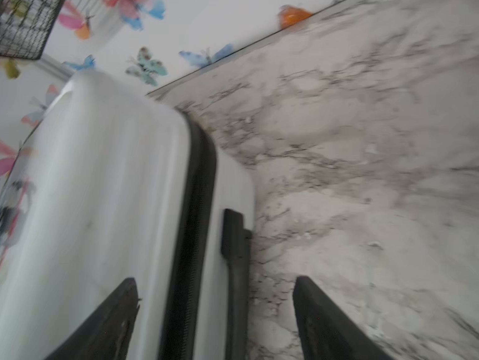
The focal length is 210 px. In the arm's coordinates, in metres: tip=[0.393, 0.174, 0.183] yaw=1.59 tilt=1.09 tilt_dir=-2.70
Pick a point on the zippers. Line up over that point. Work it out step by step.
Zippers: pixel (193, 211)
Where the gripper would land: (316, 290)
Error right in the picture ~ -0.061 m
Error up in the picture ~ 0.059 m
Picture right, in the arm's axes = (cos(yaw), sin(yaw)) = (cos(1.59), sin(1.59)) = (-0.019, 1.000)
Picture up, in the arm's axes = (-sin(yaw), cos(yaw)) = (-1.000, -0.019)
Move = error right * picture right + error up * picture up = -0.061 * (-0.019, 1.000) + 0.059 * (-1.000, -0.019) = (-0.058, -0.062) m
New position = tip + move = (0.393, 0.174) + (-0.058, -0.062) = (0.335, 0.112) m
Length of the move = sqrt((-0.058)**2 + (-0.062)**2) = 0.085 m
Already lined up (within 0.02 m)? 0.085 >= 0.02, so no
